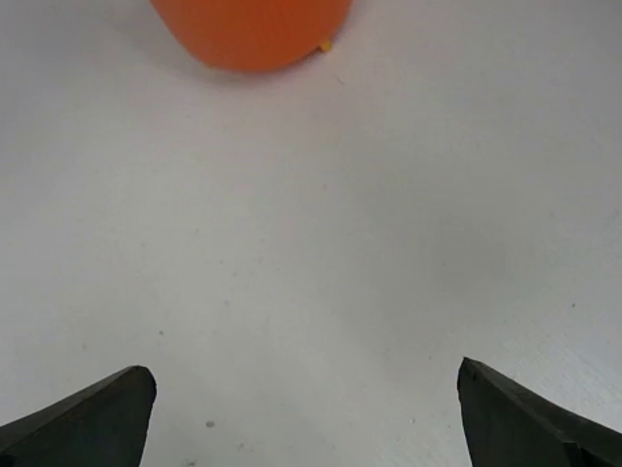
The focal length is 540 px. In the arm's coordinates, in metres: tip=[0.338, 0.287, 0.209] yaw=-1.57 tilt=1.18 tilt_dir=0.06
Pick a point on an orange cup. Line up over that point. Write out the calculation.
Orange cup: pixel (237, 25)
Where the gripper would land: (360, 428)
Gap right in the picture ≈ -0.060 m
Gap up in the picture ≈ 0.233 m
Picture right, in the arm's axes = (cos(yaw), sin(yaw)) = (cos(-1.57), sin(-1.57)) = (0.001, -1.000)
Picture up, in the arm's axes = (-sin(yaw), cos(yaw)) = (1.000, 0.001)
Move = gap right × picture right + gap up × picture up = -0.060 × (0.001, -1.000) + 0.233 × (1.000, 0.001) = (0.233, 0.060) m
Target = tip + move = (0.338, 0.287) + (0.233, 0.060) = (0.571, 0.347) m
Length of the move = √(0.233² + 0.060²) = 0.241 m
Already lined up (within 0.02 m)? 0.241 ≥ 0.02, so no
